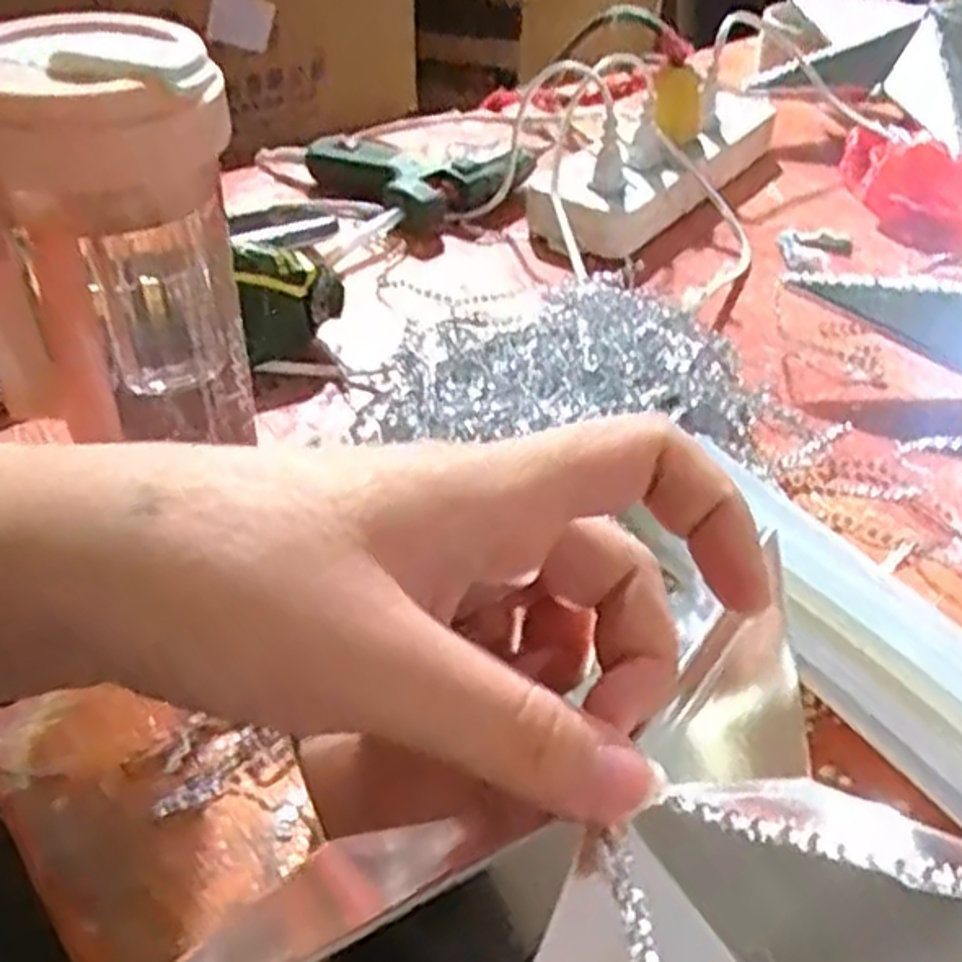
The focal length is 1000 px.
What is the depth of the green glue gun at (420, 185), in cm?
64.4
